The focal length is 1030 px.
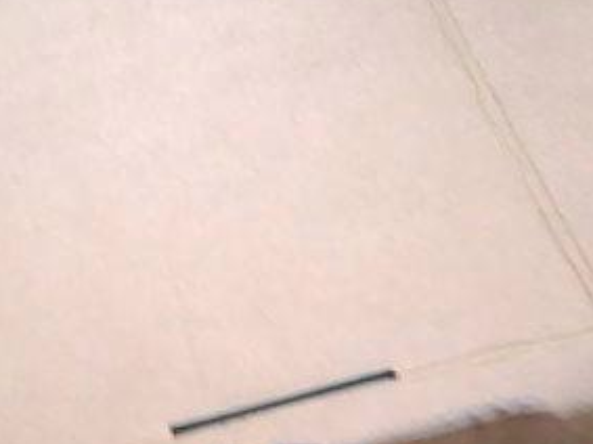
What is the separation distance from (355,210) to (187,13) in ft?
0.33

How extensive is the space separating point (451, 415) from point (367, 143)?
9.3 cm

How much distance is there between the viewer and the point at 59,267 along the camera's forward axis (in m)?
0.29

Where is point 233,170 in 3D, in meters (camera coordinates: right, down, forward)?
(-0.019, -0.015, 0.311)

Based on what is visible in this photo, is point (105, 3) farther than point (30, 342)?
Yes

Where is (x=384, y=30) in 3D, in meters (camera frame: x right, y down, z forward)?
(0.029, -0.063, 0.347)

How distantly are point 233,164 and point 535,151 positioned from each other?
9.0cm

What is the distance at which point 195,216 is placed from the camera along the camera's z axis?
30.1cm

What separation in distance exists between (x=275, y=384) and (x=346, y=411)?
20 mm

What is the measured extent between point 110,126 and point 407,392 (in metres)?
0.13

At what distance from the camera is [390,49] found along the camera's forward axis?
13.44 inches

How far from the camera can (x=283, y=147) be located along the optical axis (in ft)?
1.04

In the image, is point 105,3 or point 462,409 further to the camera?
point 105,3

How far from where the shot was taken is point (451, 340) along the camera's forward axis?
0.28 meters

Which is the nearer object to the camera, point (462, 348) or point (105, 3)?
point (462, 348)

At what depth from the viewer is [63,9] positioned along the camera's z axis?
0.35m

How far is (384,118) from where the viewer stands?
323 mm

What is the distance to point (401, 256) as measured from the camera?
292 millimetres

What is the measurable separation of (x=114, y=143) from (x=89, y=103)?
0.02 meters

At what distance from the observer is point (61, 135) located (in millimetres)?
321

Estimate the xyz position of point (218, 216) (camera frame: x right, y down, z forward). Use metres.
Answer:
(-0.023, -0.002, 0.301)
